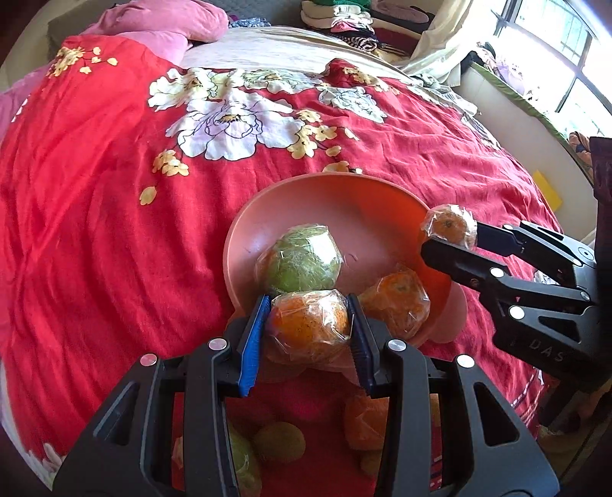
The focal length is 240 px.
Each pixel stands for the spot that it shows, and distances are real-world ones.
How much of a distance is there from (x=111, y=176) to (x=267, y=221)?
0.17 m

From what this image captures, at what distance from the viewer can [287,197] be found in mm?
159

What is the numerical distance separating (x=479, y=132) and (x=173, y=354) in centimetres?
62.6

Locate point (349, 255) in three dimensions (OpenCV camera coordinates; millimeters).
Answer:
(30, 8, 162)

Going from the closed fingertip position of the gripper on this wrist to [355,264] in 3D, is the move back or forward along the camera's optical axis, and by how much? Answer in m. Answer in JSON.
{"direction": "forward", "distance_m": 0.029}

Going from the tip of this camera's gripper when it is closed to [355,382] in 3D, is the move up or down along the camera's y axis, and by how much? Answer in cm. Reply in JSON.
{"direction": "down", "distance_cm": 4.1}

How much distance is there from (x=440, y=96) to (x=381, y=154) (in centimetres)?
41.4

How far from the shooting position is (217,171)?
0.571 ft

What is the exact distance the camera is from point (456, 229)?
4.69 inches

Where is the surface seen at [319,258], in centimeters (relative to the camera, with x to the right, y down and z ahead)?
(0.7, 0.7, 12.3)

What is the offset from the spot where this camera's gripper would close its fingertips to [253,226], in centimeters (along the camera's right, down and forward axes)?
(-3.2, -4.6, 1.4)

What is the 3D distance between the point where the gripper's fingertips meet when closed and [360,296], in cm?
3.3

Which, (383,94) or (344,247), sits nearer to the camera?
(344,247)

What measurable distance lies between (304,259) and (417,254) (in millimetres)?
95

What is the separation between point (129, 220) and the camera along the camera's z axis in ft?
0.44

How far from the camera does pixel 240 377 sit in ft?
0.21

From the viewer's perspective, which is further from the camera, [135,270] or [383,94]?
[383,94]

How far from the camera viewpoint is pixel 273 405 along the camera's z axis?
0.10 meters

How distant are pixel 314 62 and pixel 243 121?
45.4cm

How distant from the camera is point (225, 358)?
7.2cm

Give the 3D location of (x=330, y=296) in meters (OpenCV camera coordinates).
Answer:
(0.011, 0.023, 0.104)

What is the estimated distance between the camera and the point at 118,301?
0.10 metres

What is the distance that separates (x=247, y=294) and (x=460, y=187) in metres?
0.24

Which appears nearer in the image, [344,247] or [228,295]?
[228,295]

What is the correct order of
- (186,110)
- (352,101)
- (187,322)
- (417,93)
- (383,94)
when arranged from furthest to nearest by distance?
(417,93) → (383,94) → (352,101) → (186,110) → (187,322)

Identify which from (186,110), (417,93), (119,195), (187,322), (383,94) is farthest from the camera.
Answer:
(417,93)

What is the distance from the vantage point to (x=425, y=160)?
240mm
